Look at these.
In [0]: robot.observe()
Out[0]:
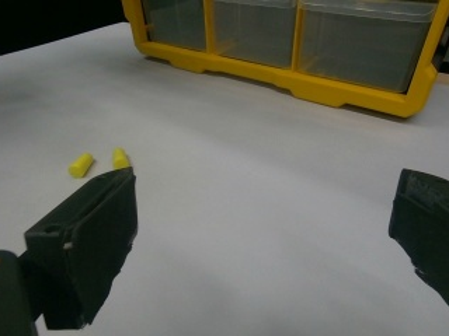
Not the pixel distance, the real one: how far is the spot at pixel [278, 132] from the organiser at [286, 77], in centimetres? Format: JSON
{"value_cm": 8.4}
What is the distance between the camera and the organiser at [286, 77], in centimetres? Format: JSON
{"value_cm": 34.3}
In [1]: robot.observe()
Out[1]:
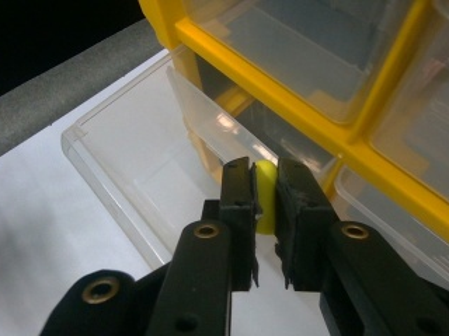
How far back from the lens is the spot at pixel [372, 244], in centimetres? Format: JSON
{"value_cm": 6.5}
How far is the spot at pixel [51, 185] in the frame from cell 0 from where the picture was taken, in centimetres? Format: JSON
{"value_cm": 25.0}
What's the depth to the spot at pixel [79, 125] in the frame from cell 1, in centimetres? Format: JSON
{"value_cm": 17.9}
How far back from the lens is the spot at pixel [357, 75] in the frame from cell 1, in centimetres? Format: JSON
{"value_cm": 11.0}
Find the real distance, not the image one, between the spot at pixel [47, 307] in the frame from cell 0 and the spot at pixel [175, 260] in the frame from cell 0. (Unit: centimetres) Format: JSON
{"value_cm": 12.6}
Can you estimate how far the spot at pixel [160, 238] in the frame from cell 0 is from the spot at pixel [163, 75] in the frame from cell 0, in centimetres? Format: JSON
{"value_cm": 28.6}
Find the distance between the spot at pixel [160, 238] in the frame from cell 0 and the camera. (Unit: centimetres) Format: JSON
{"value_cm": 20.2}
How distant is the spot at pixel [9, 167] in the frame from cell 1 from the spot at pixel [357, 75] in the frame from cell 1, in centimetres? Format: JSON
{"value_cm": 44.5}
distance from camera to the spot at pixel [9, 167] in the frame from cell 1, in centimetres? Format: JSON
{"value_cm": 40.5}
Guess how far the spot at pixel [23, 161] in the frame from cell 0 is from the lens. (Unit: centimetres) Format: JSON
{"value_cm": 27.7}
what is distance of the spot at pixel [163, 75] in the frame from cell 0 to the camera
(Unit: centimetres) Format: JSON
{"value_cm": 42.4}
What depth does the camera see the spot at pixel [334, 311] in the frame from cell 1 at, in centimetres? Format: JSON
{"value_cm": 6.8}
